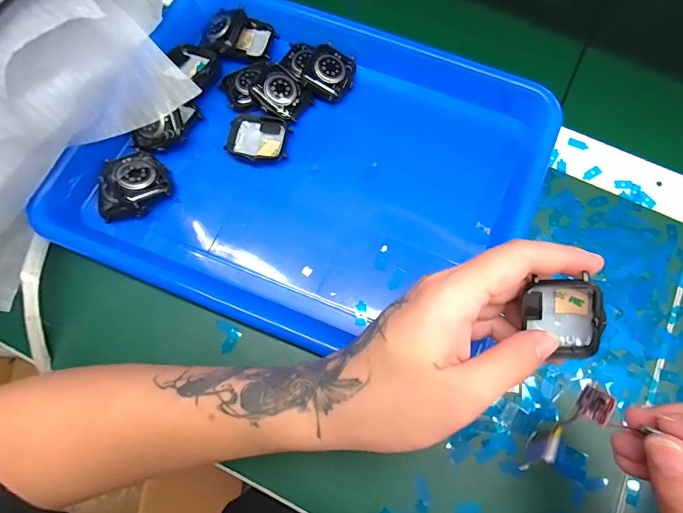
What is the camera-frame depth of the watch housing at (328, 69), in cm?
32.5
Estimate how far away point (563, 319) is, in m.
0.198
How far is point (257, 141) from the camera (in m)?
0.308
